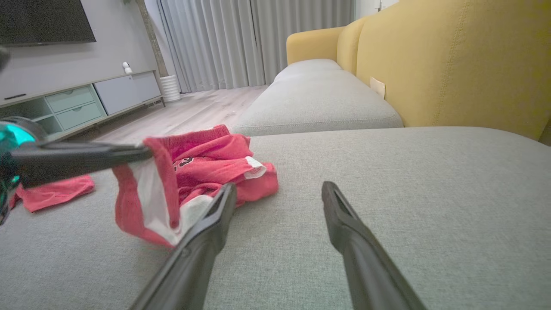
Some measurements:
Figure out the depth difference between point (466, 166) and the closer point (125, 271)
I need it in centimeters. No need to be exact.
7 centimeters

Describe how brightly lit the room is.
Brightly and fairly evenly lit.

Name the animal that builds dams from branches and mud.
The beaver.

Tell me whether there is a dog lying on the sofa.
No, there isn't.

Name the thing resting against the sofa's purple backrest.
The backrest is yellow, not purple; a small pale rectangular object is there.

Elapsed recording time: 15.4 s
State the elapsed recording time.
The elapsed recording time is 15.4 s.

